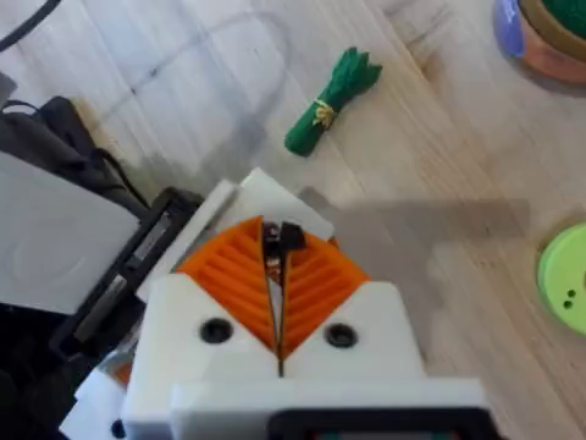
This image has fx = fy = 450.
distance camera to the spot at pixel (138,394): 11 centimeters
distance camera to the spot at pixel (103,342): 22 centimeters
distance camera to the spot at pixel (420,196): 38 centimeters
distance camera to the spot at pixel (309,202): 40 centimeters
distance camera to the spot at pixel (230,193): 21 centimeters
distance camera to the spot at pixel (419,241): 38 centimeters
